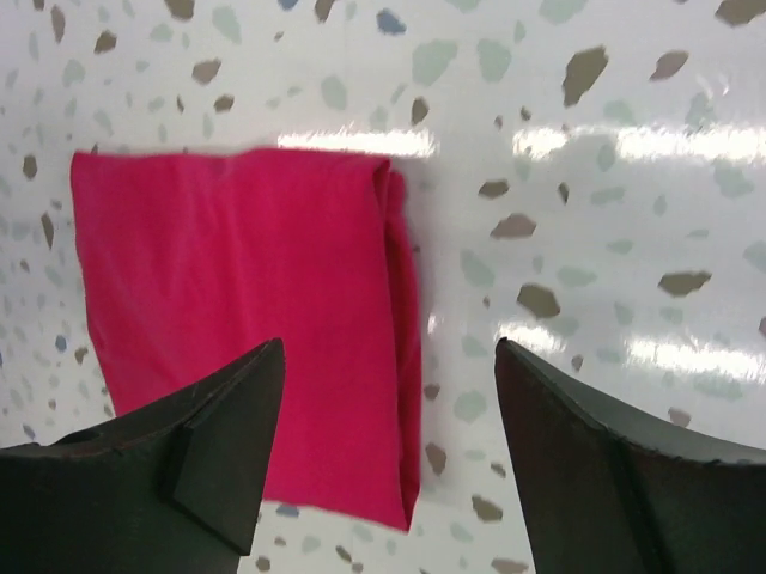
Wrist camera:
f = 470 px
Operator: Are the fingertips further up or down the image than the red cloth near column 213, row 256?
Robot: Down
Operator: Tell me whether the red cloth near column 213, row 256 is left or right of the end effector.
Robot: Left
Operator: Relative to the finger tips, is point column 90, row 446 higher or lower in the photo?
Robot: Lower
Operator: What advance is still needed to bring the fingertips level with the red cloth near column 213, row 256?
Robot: Approx. 9.3 cm
